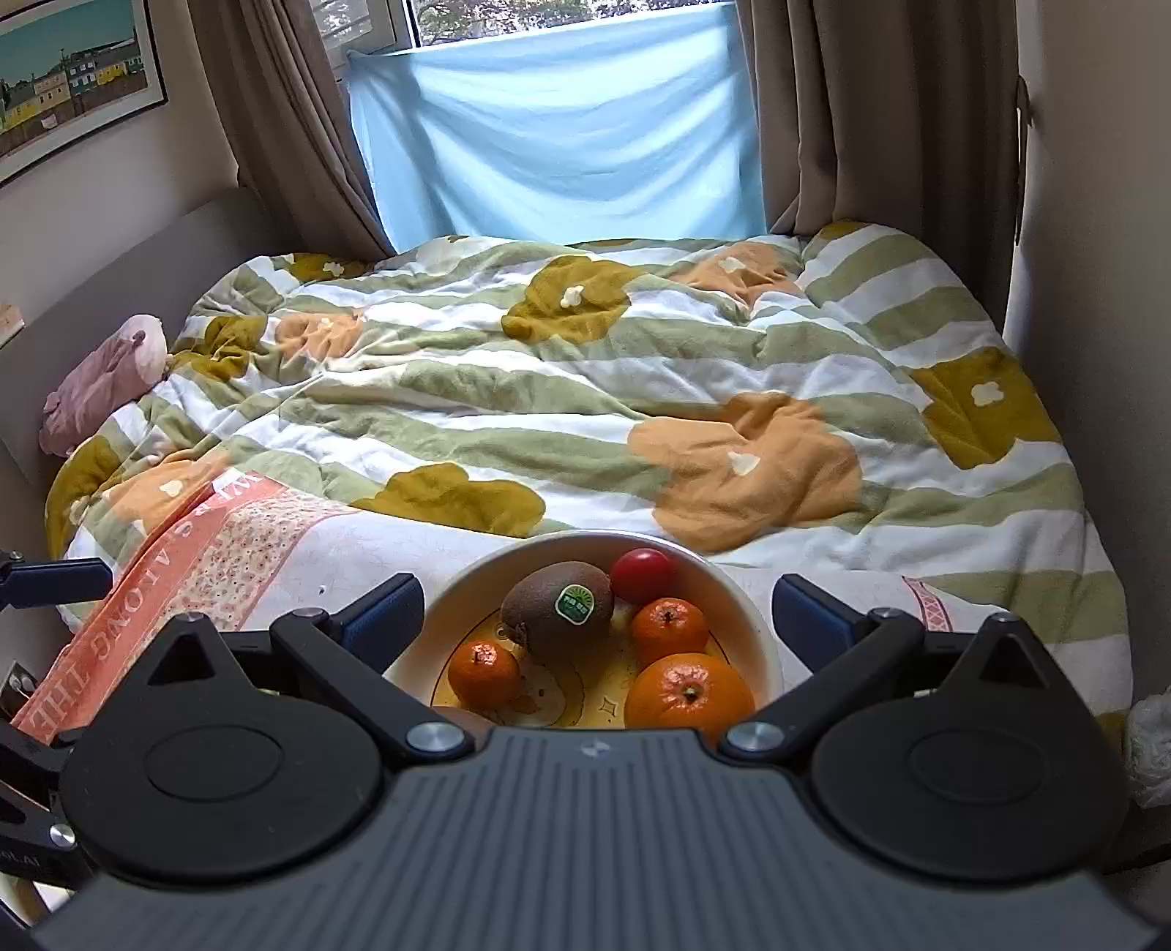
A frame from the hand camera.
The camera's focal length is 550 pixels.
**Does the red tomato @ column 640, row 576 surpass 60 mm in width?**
No

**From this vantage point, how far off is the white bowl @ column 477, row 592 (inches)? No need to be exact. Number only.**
12

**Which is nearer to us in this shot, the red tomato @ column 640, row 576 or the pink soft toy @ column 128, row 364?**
red tomato

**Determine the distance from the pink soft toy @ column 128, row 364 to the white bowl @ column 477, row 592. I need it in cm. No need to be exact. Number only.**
112

